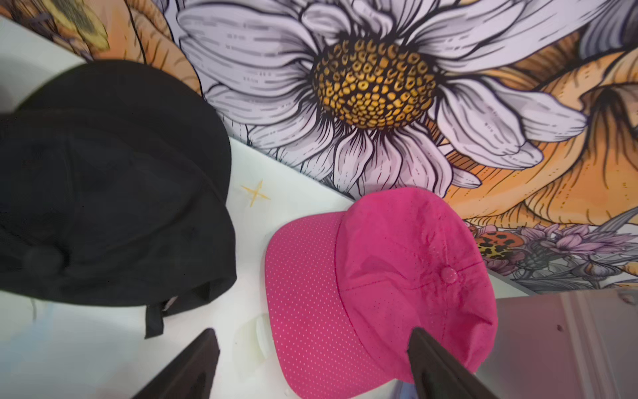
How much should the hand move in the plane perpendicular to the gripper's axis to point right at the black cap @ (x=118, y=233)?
12.0 centimetres left, then 1.4 centimetres up
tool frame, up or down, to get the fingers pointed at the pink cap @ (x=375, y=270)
down
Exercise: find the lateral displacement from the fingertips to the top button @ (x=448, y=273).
13.4 centimetres right
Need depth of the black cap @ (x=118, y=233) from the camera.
~13.6 centimetres
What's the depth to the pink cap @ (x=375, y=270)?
~22.9 centimetres
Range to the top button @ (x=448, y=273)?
~22.3 centimetres
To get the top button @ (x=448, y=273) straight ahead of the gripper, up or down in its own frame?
down
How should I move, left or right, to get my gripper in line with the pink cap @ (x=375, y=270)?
right
